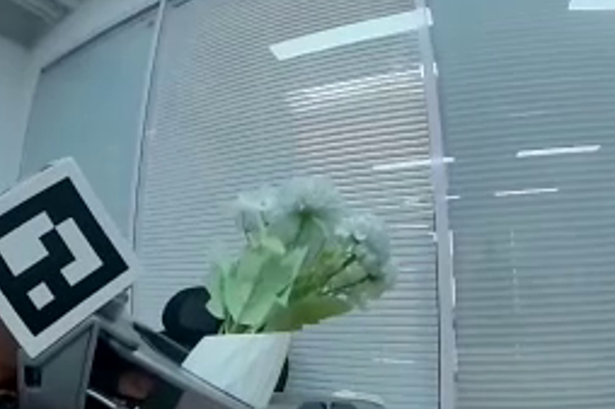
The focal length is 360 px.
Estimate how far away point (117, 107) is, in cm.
145.4
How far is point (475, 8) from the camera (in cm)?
96.2
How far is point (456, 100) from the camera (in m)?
0.953
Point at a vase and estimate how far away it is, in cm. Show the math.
Location: (243, 364)
Opposite edges: (206, 338), (280, 375)
Size in pixels = sqrt((280 - 206)**2 + (375 - 338)**2) = 83 px
Real size ~ 5.2 cm
Depth = focal length * real size / size in pixels = 360 * 5.2 / 83 = 22.6 cm
